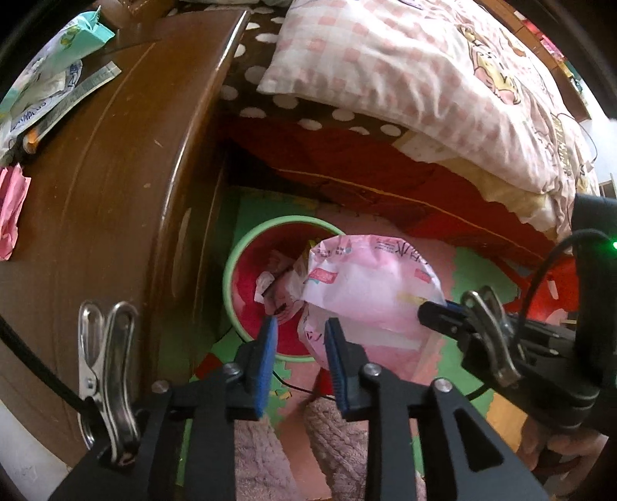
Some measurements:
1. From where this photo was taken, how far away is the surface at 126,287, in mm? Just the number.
95
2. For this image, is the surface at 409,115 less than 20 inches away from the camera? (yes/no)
Yes
